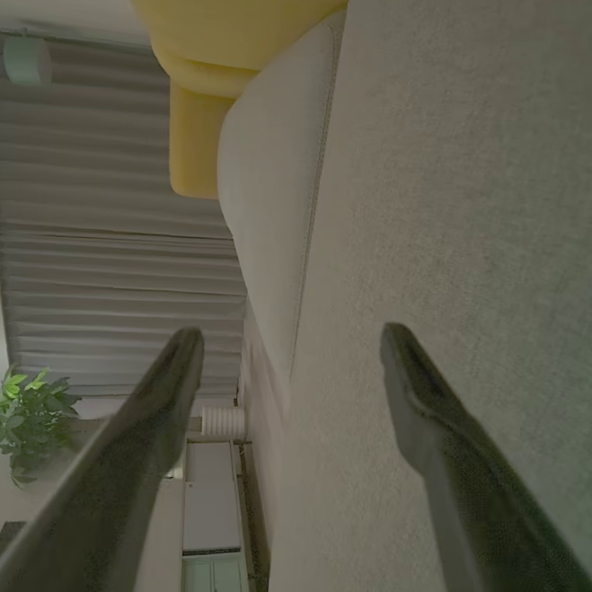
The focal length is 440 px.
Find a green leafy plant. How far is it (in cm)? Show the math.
Pixel: (28, 413)
Edges: (24, 483), (33, 379)
Apparent size = sqrt((33 - 24)^2 + (483 - 379)^2) = 104 px
Real size: about 72.6 cm
Depth = focal length * real size / apparent size = 440 * 72.6 / 104 = 307.2 cm
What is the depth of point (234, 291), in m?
3.919
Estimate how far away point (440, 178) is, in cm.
18.5
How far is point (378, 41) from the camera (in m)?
0.260
